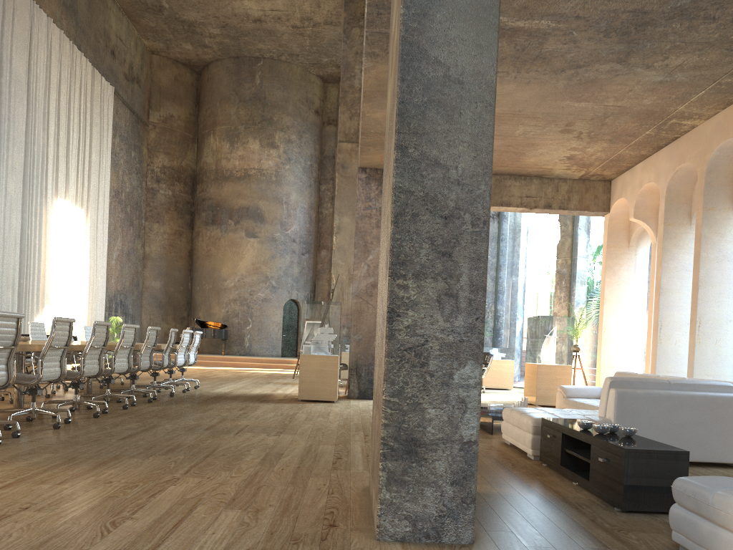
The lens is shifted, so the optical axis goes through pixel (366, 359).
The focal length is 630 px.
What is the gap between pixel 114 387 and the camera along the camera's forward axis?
10577 millimetres

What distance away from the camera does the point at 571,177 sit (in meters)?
10.4

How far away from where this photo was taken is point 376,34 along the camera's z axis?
5.98m

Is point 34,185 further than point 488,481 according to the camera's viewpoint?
Yes

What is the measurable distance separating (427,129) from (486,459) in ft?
10.1

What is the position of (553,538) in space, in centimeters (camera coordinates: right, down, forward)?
(89, 85, 301)

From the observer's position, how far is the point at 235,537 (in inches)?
110

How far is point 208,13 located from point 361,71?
22.5 ft

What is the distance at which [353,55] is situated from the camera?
17395 mm

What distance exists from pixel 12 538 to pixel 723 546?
9.59 feet

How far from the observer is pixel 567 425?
459 cm

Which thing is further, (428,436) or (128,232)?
(128,232)

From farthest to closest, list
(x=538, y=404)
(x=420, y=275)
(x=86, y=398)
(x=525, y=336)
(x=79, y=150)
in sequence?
(x=525, y=336), (x=79, y=150), (x=538, y=404), (x=86, y=398), (x=420, y=275)

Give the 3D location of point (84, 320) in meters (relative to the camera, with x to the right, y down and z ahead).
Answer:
(-8.25, -1.16, 18.37)

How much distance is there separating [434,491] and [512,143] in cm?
729

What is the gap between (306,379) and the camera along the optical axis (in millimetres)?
9592

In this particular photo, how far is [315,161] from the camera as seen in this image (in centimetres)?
2515

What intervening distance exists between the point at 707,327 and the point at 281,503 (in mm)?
6491

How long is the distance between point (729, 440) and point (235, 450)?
4.08 m

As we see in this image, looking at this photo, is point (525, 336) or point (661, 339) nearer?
point (661, 339)

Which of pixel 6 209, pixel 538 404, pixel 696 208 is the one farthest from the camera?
pixel 6 209

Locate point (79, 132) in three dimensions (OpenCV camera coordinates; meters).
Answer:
(-8.01, -6.33, 17.54)

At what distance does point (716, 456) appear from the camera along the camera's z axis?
17.2 feet
